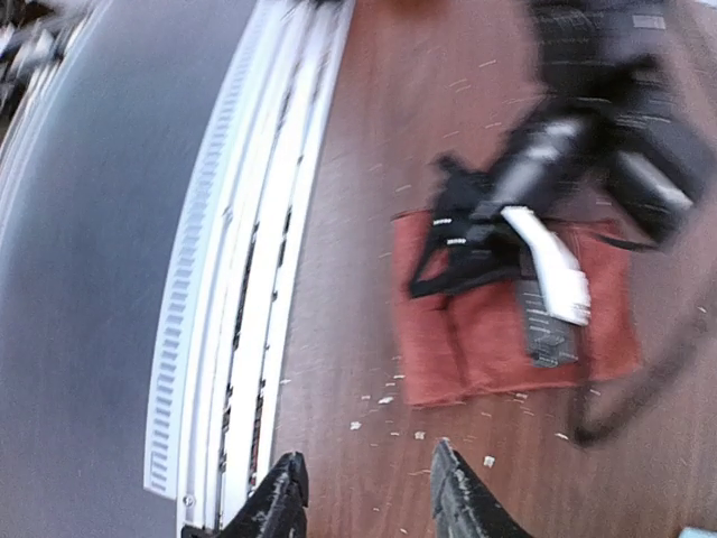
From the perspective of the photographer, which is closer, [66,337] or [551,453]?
[551,453]

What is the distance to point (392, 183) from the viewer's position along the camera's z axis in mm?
336

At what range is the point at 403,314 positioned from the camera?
0.30 m

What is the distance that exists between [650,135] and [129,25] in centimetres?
66.2

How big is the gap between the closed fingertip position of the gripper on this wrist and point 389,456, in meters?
0.22

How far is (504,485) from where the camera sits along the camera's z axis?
10.59 inches

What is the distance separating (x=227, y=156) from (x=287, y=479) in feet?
1.11

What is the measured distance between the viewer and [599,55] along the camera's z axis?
0.14m

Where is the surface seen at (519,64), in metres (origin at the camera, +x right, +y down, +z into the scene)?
(0.174, -0.226, 0.360)

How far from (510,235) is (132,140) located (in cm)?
41.0

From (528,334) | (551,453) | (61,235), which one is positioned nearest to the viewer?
(528,334)

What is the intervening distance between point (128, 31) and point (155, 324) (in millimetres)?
457

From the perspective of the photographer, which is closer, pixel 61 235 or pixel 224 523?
pixel 224 523

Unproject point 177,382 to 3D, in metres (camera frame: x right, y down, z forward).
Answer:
(-0.169, 0.105, 0.305)

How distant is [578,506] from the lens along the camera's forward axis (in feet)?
0.84

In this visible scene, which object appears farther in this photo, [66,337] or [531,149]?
[66,337]

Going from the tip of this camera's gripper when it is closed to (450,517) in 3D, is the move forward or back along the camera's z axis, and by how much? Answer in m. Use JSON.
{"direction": "back", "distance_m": 0.018}

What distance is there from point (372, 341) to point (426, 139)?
192 millimetres

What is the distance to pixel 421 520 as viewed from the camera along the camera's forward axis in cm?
26.7

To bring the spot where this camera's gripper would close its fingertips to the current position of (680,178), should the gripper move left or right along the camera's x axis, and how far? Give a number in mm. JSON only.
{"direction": "right", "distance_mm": 164}

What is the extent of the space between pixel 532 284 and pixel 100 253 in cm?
40.5

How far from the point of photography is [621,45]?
137 millimetres

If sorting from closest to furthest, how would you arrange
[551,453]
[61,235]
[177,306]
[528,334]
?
[528,334]
[551,453]
[177,306]
[61,235]

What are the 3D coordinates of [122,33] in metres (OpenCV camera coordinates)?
(-0.373, -0.361, 0.427)

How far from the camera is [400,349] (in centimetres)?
30.2

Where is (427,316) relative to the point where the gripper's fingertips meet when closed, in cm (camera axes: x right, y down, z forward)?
(4.8, -1.6, 20.0)

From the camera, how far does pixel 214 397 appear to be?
0.30m
